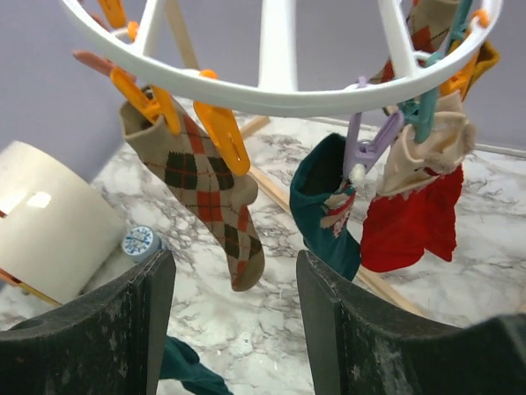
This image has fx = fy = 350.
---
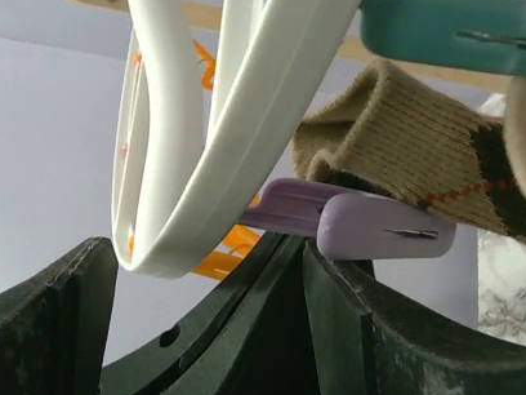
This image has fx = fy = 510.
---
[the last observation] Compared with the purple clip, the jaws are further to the left in the image.
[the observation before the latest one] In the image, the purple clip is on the right.
